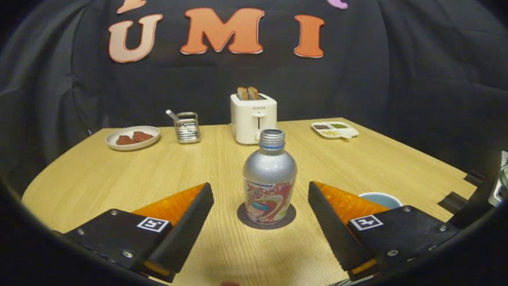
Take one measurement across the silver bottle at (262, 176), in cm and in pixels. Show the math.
Real span ≈ 6.2 cm
Edges: (243, 176), (296, 176)
Span in the image = 296 − 243 = 53 px
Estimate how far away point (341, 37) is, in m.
0.764
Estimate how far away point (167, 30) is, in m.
0.625
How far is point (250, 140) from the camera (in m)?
0.534
